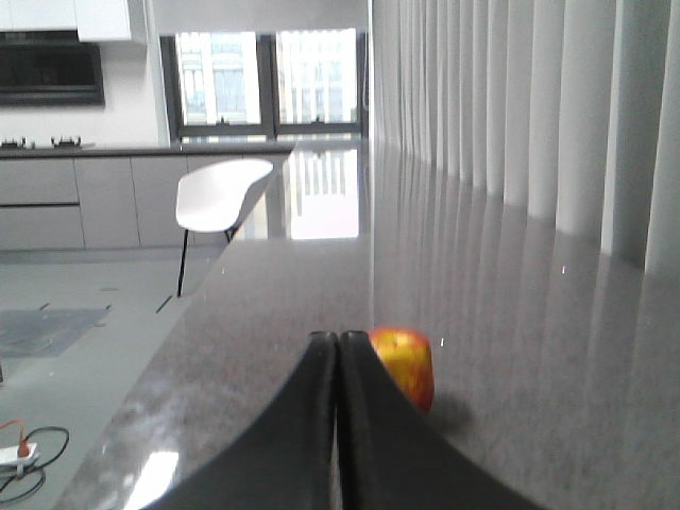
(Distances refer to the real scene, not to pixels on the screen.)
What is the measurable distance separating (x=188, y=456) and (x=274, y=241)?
0.643 m

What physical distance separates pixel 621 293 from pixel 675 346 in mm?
161

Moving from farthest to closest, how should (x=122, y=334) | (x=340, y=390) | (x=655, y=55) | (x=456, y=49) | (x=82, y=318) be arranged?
(x=82, y=318)
(x=122, y=334)
(x=456, y=49)
(x=655, y=55)
(x=340, y=390)

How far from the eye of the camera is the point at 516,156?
129.2cm

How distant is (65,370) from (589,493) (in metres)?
2.476

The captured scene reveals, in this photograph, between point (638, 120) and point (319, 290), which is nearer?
point (319, 290)

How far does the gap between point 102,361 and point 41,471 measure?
30.62 inches

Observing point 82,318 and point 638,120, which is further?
point 82,318

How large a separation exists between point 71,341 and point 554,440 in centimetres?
273.8

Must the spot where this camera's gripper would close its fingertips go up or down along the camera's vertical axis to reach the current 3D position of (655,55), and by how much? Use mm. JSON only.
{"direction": "up", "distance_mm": 303}

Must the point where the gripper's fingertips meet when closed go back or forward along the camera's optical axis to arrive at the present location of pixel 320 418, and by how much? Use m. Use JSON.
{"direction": "back", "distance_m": 0.039}

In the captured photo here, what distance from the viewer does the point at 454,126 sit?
177.8 cm

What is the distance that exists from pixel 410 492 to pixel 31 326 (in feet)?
10.734

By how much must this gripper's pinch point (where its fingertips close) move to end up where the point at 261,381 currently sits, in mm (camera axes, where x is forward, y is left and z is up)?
(367, 71, -103)

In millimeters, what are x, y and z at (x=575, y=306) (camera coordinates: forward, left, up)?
(657, -295, -84)

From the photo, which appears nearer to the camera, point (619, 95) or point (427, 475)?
point (427, 475)

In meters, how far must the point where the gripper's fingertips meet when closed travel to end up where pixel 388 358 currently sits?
0.280

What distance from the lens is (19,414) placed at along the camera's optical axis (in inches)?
79.09

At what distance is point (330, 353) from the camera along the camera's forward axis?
0.103m

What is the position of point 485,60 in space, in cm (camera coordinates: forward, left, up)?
(148.4, -41.4, 50.6)

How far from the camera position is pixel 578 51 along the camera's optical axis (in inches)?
37.81

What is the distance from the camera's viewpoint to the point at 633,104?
811mm

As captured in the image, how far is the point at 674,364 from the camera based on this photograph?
503 millimetres

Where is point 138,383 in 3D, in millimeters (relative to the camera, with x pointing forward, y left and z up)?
(491, 185, -134)

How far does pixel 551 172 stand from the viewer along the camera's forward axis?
1.126 meters

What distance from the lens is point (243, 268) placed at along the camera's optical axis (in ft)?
2.772

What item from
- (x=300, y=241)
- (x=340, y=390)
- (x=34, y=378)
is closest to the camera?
(x=340, y=390)
